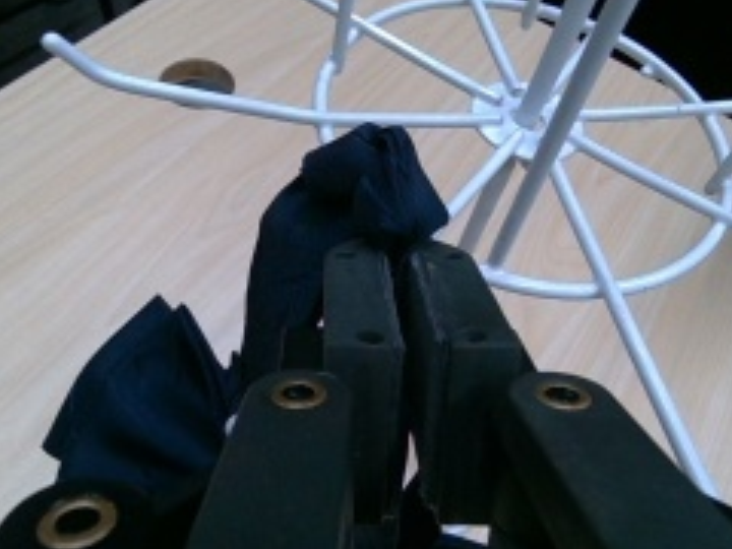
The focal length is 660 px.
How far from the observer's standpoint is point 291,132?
0.435 m

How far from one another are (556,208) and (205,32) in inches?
10.90

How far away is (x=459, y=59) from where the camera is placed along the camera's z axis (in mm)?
511

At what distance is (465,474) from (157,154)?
1.192 feet

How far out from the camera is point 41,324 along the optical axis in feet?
1.072

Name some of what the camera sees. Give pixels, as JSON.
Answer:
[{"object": "cloth", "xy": [343, 211]}]

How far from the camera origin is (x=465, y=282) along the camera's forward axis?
0.319 ft

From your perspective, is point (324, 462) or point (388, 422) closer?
point (324, 462)

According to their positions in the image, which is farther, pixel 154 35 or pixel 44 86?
pixel 154 35

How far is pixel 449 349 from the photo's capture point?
0.268 ft

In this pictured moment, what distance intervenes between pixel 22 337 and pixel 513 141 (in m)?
0.270

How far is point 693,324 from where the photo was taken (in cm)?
40.5

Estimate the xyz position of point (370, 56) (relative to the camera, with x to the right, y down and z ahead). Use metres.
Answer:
(0.003, -0.161, 0.494)

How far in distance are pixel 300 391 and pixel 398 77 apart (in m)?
0.439

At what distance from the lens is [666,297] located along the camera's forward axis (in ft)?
1.355

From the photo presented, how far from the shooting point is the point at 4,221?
0.358 metres

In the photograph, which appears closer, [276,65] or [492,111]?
[492,111]

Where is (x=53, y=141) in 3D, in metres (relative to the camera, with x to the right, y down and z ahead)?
(-0.189, -0.080, 0.395)
